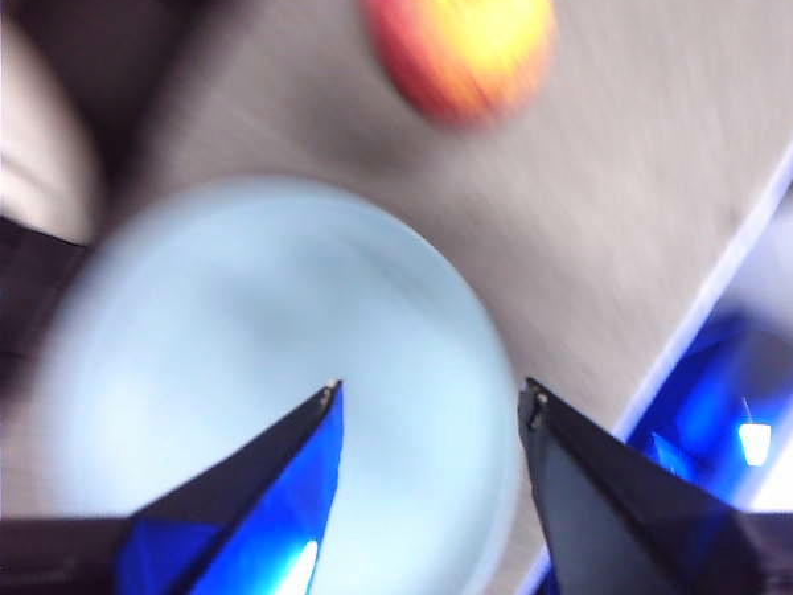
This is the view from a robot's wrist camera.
Prompt: Does the TCP fall short of the apple @ (x=459, y=29) after 6 cm along its heading? Return a boolean.
Response: True

Prompt: Compute the x-y correction (gripper frame, no approach) needed to point the gripper at the apple @ (x=459, y=29).
Response: Right 0.9 cm / up 7.9 cm

